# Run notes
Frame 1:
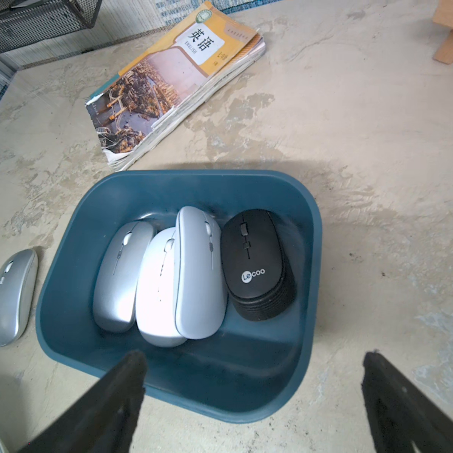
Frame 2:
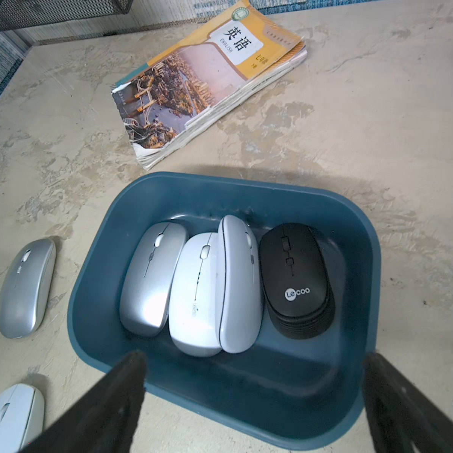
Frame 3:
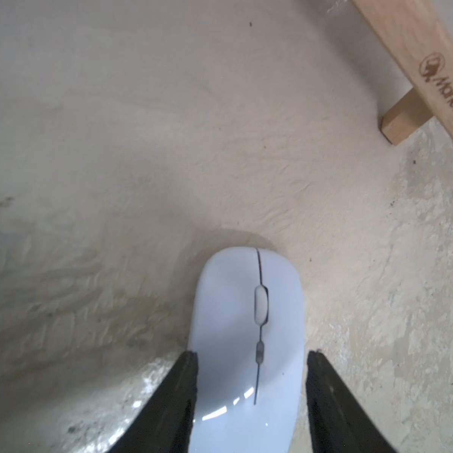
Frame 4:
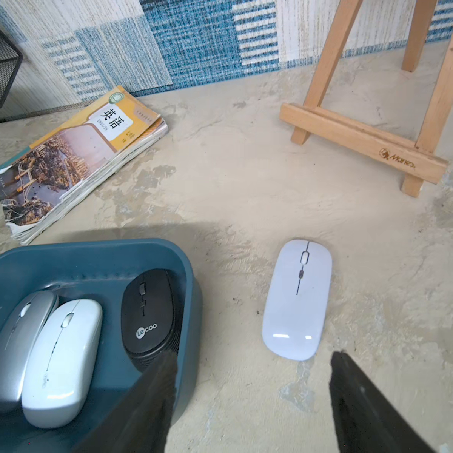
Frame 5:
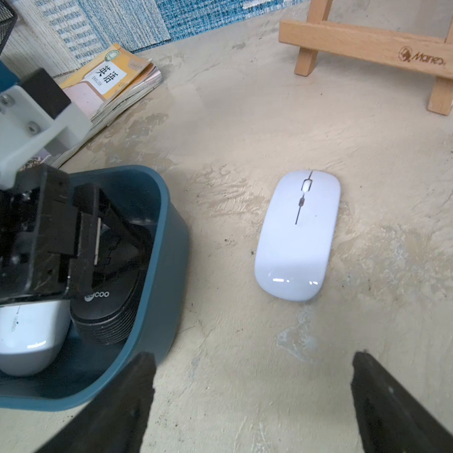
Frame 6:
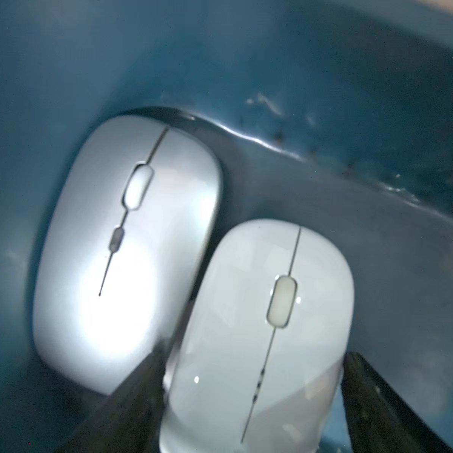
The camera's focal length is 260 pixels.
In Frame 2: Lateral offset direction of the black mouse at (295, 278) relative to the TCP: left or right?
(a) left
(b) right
b
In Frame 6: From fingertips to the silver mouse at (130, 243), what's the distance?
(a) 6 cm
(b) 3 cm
a
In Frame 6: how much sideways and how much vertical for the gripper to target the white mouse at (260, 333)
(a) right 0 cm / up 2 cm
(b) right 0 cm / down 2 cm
a
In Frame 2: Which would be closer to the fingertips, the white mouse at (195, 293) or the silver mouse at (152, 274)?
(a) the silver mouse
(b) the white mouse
b
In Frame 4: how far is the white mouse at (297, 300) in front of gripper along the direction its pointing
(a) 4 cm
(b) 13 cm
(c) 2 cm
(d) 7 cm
b
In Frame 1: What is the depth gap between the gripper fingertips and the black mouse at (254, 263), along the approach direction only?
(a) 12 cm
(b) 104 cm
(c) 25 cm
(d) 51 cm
a
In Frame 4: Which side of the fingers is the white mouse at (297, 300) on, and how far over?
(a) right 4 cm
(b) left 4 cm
a
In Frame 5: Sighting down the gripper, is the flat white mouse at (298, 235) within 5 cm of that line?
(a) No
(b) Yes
b
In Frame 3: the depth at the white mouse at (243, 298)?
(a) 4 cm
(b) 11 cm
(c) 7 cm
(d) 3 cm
b
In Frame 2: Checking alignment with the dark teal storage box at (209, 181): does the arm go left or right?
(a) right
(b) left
b
